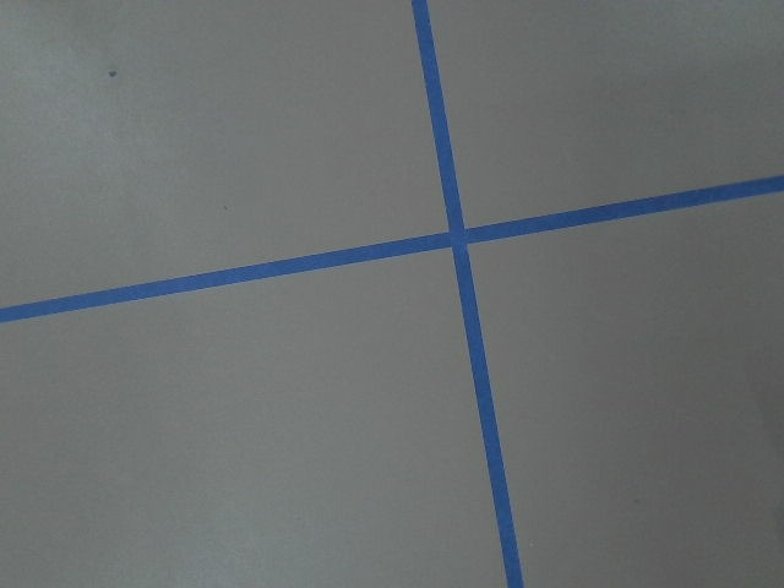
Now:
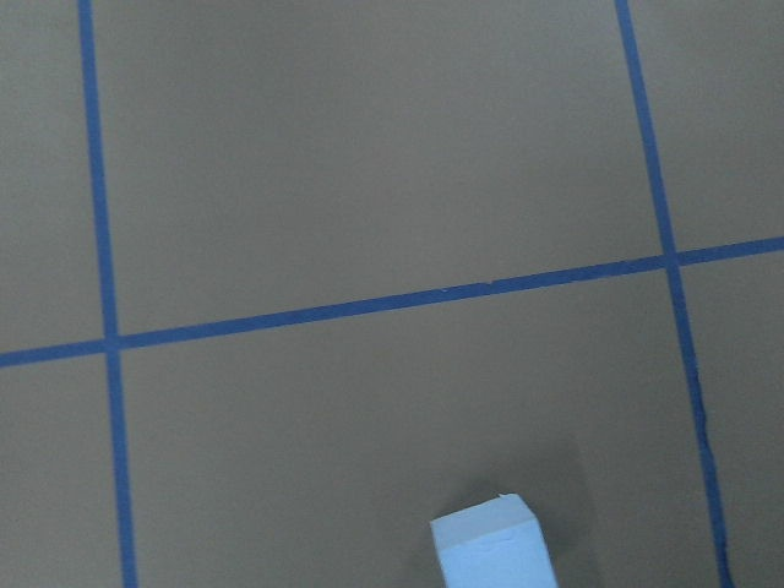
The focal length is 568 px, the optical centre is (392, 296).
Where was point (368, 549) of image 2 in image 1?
out of view
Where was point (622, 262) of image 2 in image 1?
out of view
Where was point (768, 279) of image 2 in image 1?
out of view
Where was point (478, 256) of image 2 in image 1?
out of view
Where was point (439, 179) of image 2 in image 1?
out of view
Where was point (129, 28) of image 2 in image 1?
out of view
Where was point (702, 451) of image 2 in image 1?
out of view
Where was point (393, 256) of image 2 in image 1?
out of view
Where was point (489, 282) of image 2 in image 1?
out of view
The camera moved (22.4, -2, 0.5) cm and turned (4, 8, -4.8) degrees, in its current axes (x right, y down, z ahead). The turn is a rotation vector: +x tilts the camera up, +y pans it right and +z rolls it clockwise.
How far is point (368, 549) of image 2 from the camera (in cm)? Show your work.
Same point in image 1: out of view, so can't triangulate
Depth by eye ≈ 37.0 cm
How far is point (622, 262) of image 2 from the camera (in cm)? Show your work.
Same point in image 1: out of view, so can't triangulate
Depth by eye ≈ 39.2 cm
